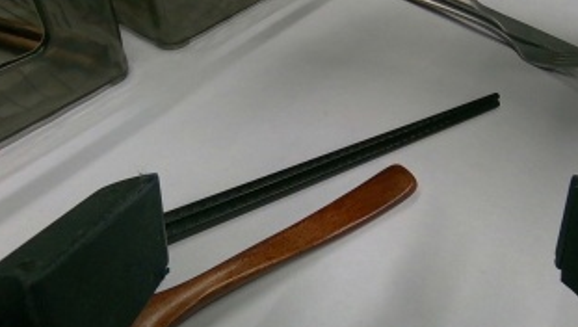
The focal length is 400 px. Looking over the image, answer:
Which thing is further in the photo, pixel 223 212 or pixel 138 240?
pixel 223 212

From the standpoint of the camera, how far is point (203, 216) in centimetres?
15.9

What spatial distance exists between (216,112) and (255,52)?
5.4 cm

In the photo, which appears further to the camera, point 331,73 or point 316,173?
point 331,73

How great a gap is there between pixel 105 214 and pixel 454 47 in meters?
0.25

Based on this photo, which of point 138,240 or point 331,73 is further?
point 331,73

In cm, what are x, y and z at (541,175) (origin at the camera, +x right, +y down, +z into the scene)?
(12.5, 0.6, 18.8)

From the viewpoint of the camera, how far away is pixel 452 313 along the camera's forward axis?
0.14 metres

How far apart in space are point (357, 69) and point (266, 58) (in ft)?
0.17

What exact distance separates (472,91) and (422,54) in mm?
40

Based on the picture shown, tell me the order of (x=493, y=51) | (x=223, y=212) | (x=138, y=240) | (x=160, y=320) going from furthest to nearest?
(x=493, y=51) > (x=223, y=212) > (x=160, y=320) > (x=138, y=240)

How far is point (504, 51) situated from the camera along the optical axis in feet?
0.84

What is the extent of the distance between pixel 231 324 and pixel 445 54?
0.671 ft

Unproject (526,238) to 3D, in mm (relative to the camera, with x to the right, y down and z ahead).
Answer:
(102, 32, 164)

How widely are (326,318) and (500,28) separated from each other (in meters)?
0.24

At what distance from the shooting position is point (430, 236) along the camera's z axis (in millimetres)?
162

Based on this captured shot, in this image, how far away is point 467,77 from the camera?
9.25 inches

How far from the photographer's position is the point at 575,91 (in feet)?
0.76

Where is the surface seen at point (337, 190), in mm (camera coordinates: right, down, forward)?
(21, 12, 174)

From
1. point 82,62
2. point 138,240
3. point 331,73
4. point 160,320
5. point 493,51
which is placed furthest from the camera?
point 493,51

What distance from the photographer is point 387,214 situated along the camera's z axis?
167mm

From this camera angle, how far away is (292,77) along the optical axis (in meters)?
0.22

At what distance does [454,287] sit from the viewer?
148 millimetres
